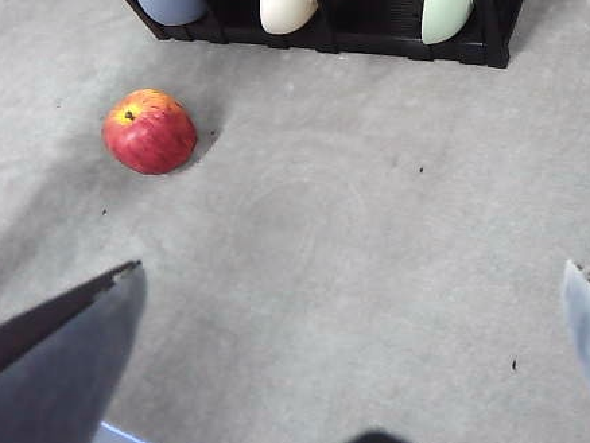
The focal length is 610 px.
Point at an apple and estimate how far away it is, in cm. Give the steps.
Position in the image: (150, 133)
Opposite edges: (118, 101), (181, 164)
Size in the image = √((181 - 118)² + (164 - 101)²) = 89 px
True size ≈ 7.7 cm
Distance = focal length × true size / size in the image = 610 × 7.7 / 89 = 52.8 cm
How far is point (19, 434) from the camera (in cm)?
8.7
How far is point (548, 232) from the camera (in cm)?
42.1
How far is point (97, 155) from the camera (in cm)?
60.9
